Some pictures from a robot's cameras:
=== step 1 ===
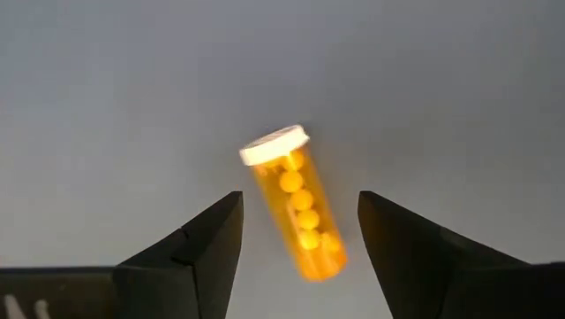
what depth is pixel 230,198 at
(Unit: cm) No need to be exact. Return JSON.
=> {"result_cm": 10}
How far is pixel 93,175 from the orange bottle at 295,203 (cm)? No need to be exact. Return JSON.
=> {"result_cm": 11}
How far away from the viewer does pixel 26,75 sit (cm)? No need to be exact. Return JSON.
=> {"result_cm": 15}
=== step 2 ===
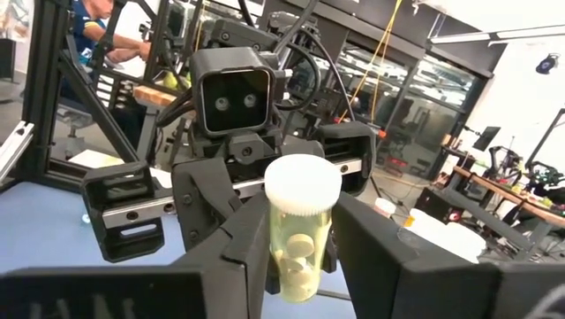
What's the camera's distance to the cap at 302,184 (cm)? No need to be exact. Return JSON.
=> {"result_cm": 10}
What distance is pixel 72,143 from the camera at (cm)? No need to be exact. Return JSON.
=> {"result_cm": 210}
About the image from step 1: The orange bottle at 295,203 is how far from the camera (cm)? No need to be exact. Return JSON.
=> {"result_cm": 12}
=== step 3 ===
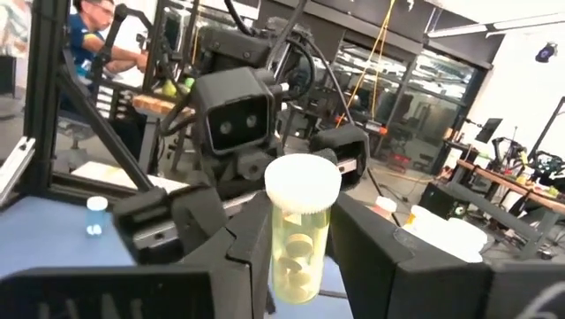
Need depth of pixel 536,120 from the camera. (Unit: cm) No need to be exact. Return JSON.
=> {"result_cm": 387}
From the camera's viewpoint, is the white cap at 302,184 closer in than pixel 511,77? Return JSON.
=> {"result": true}
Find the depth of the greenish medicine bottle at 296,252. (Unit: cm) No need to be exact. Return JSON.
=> {"result_cm": 11}
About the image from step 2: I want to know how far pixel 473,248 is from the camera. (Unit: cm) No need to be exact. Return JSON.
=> {"result_cm": 31}
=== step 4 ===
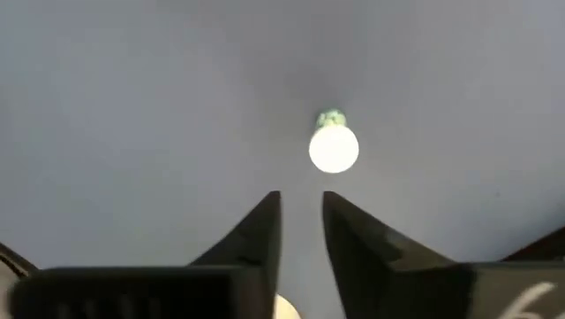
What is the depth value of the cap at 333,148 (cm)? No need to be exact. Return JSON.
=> {"result_cm": 15}
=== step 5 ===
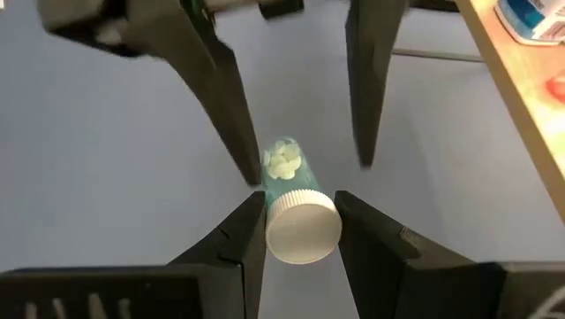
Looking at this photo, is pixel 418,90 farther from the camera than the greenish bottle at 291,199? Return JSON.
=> {"result": true}
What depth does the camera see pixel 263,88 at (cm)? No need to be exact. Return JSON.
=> {"result_cm": 35}
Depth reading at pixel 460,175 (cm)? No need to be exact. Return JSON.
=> {"result_cm": 32}
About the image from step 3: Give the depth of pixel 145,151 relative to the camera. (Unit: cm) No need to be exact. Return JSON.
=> {"result_cm": 157}
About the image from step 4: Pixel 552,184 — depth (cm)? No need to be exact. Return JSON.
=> {"result_cm": 20}
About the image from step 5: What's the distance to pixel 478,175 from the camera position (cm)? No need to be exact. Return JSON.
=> {"result_cm": 33}
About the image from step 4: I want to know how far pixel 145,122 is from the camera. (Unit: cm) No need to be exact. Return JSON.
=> {"result_cm": 24}
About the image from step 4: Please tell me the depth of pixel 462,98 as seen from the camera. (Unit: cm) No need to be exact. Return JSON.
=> {"result_cm": 19}
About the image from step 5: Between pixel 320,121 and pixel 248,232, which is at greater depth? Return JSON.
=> {"result": "pixel 320,121"}
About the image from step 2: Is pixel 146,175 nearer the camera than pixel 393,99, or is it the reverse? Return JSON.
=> {"result": "pixel 146,175"}
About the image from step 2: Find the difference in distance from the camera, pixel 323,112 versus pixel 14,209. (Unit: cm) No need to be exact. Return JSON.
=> {"result_cm": 383}
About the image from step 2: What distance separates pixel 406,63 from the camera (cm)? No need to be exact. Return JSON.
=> {"result_cm": 437}
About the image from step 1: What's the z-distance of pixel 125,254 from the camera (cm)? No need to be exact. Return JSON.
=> {"result_cm": 16}
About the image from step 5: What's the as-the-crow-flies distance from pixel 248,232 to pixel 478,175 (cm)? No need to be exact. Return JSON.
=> {"result_cm": 35}
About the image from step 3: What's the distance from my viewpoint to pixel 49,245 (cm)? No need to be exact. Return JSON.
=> {"result_cm": 41}
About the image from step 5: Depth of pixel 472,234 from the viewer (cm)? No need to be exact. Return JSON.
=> {"result_cm": 29}
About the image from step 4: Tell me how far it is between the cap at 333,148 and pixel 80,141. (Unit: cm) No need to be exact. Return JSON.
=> {"result_cm": 23}
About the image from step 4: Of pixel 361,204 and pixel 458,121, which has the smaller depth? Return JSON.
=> {"result": "pixel 458,121"}
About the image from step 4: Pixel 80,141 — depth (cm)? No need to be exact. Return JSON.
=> {"result_cm": 25}
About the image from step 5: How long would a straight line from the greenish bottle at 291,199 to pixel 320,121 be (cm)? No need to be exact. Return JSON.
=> {"result_cm": 26}
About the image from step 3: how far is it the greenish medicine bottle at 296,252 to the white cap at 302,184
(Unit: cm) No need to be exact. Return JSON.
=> {"result_cm": 3}
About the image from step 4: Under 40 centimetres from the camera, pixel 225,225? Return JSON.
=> {"result": true}
